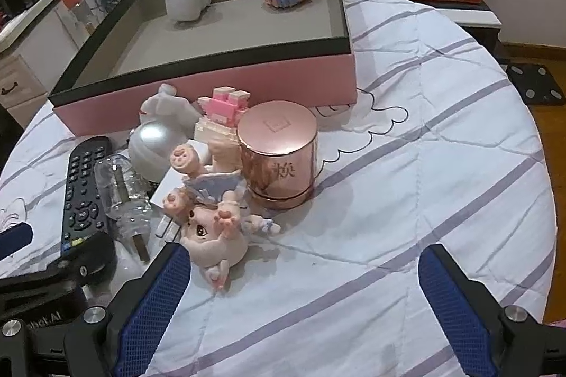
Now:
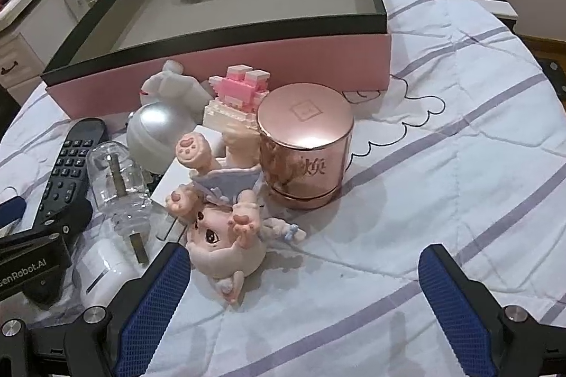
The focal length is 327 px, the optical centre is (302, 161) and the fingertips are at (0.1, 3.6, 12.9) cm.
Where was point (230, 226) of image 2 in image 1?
[216, 221]
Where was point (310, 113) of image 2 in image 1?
[280, 125]
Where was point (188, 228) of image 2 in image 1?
[182, 227]
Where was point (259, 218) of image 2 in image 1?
[240, 214]
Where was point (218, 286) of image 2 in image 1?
[208, 274]
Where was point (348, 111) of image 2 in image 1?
[314, 122]
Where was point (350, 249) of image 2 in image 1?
[321, 241]
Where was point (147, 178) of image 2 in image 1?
[147, 187]
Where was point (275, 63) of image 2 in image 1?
[255, 84]
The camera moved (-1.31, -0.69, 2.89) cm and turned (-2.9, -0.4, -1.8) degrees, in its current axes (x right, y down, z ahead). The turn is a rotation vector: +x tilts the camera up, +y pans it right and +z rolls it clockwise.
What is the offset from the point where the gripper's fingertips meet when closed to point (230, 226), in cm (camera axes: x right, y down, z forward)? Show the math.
Same point in image 1: (216, 221)
Lens distortion: small
Corrected for the turn = (216, 221) rotated by (2.9, 0.4, 1.8) degrees = (218, 201)
Shift in y = 201 - 226 = -25 px
Pixels from centre = 201 - 161 = 40 px
Depth = (focal length × move down - pixels from centre × move ahead) / shift = (327 × (-0.69) - 40 × 2.89) / (-25) = (-225.63 - 115.6) / (-25) = -341.23 / (-25) = 13.6 cm
Right of the camera = (x - centre x) × depth / focal length = (230 - 302) × 13.6 / 327 = -3.0 cm
Down from the camera = (y - centre y) × depth / focal length = (226 - 161) × 13.6 / 327 = 2.7 cm
From the fingertips = (right, down, depth) - fingertips = (-3.0, 2.7, 13.6) - (0.1, 3.6, 12.9) = (-3.1, -0.9, 0.7) cm
Is that point where the fingertips would close? maybe
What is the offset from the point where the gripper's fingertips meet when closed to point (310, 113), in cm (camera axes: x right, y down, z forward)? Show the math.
Same point in image 1: (280, 125)
Lens distortion: small
Corrected for the turn = (280, 125) rotated by (2.9, 0.4, 1.8) degrees = (284, 108)
Shift in x = 284 - 310 = -26 px
Pixels from centre = 284 - 302 = -18 px
Depth = (focal length × move right - pixels from centre × move ahead) / shift = (327 × (-1.31) - (-18) × 2.89) / (-26) = (-428.37 - (-52.02)) / (-26) = -376.35 / (-26) = 14.5 cm
Right of the camera = (x - centre x) × depth / focal length = (310 - 302) × 14.5 / 327 = 0.4 cm
Down from the camera = (y - centre y) × depth / focal length = (113 - 161) × 14.5 / 327 = -2.1 cm
From the fingertips = (right, down, depth) - fingertips = (0.4, -2.1, 14.5) - (0.1, 3.6, 12.9) = (0.3, -5.7, 1.6) cm
Is that point where the fingertips would close? no
